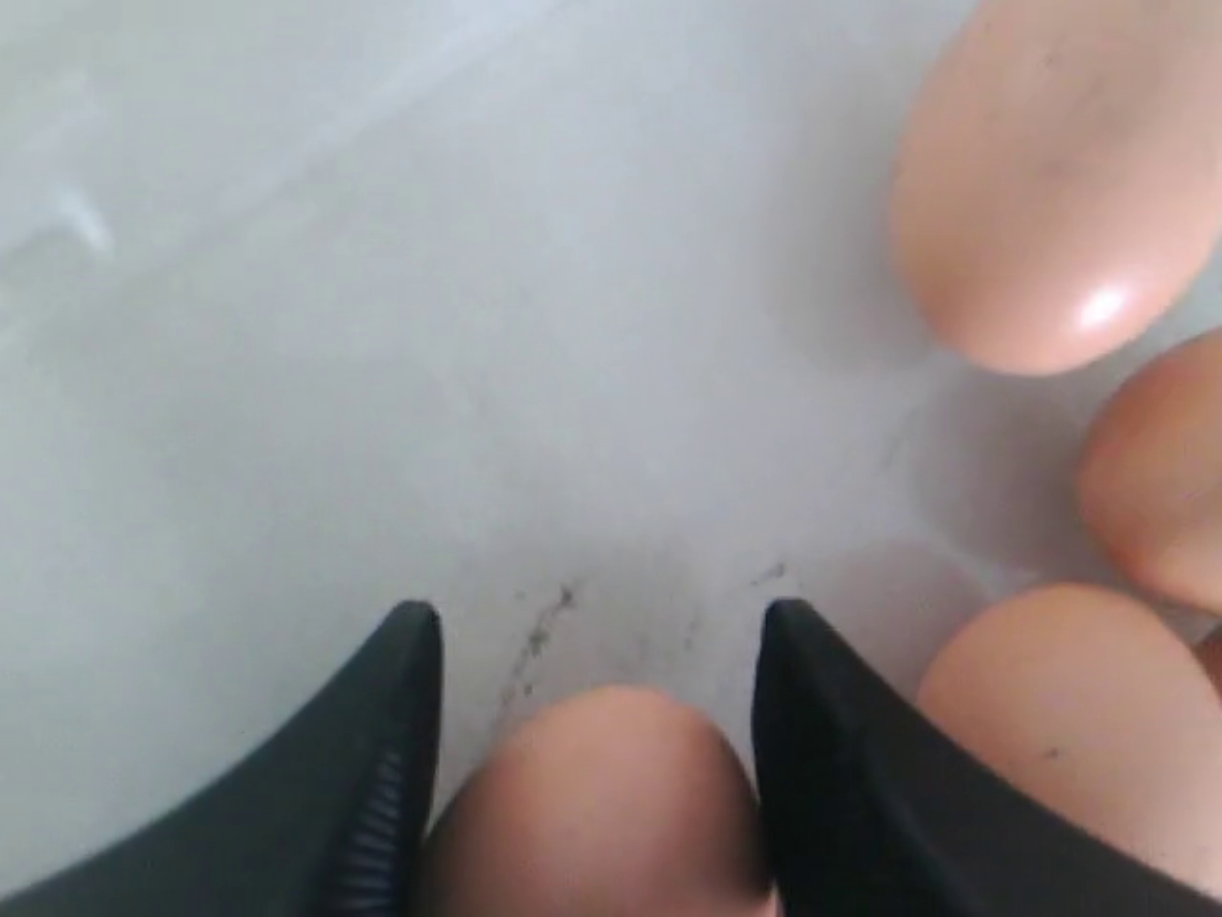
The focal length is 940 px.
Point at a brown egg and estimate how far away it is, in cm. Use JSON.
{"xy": [655, 810], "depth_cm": 7.3}
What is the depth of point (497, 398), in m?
0.144
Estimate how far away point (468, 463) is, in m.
0.142
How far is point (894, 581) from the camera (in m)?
0.158
